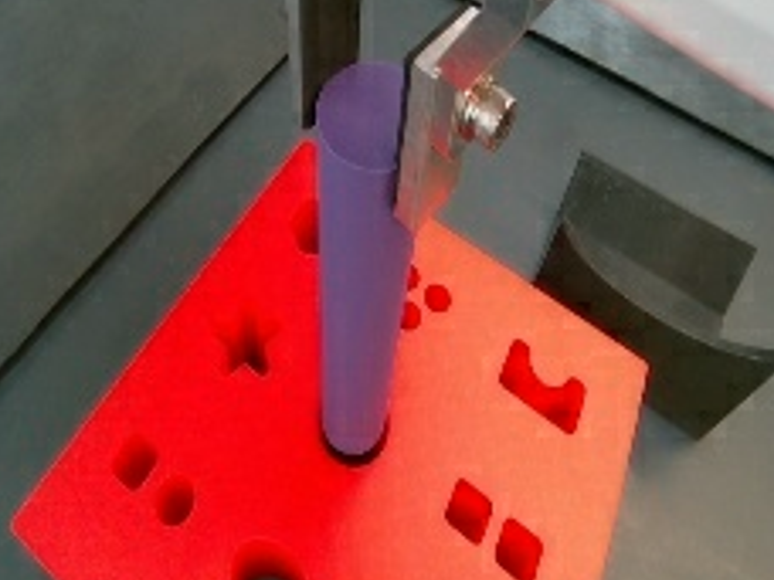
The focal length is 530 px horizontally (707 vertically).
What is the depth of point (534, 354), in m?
0.283
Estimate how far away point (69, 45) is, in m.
0.340
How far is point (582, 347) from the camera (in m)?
0.287
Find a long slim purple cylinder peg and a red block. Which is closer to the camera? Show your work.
Long slim purple cylinder peg: at (364, 252), depth ≈ 16.3 cm
Red block: at (473, 544), depth ≈ 23.7 cm
Comparison: 16.3 < 23.7
Answer: long slim purple cylinder peg
